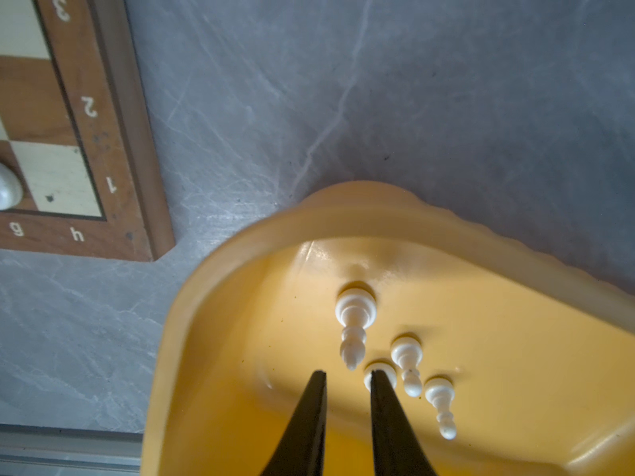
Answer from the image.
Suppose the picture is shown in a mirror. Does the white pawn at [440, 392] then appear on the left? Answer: yes
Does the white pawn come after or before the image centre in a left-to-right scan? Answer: after
